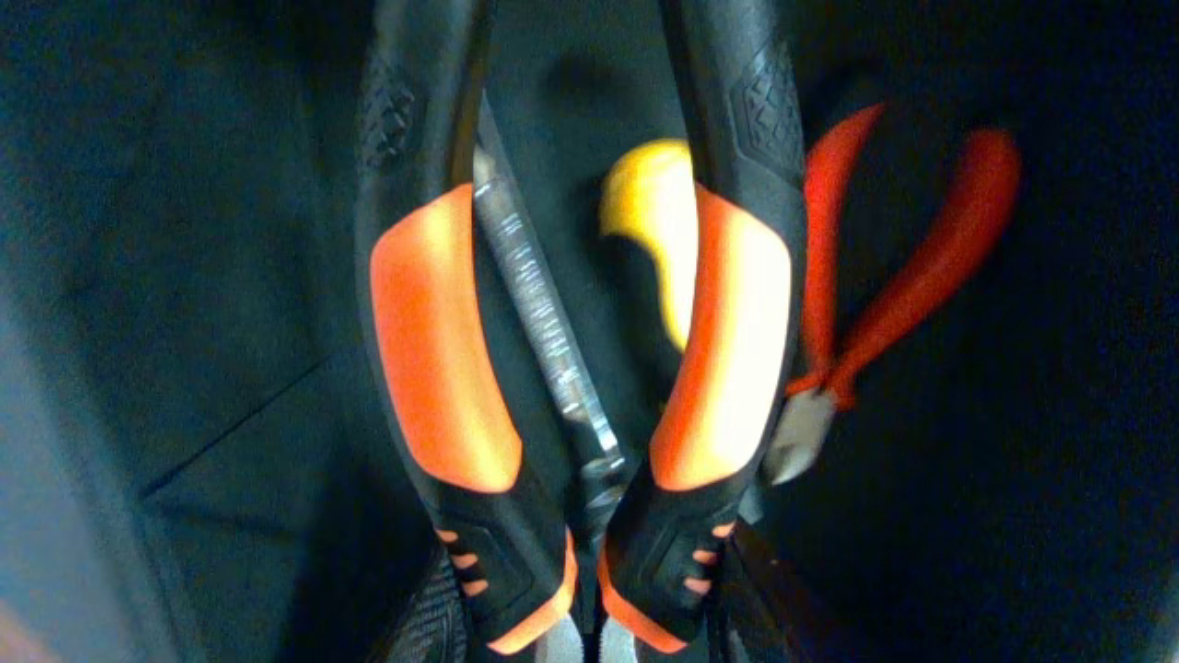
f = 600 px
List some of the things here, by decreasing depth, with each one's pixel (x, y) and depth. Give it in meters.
silver metal tool: [500, 210], 0.152 m
red handled pliers: [979, 205], 0.148 m

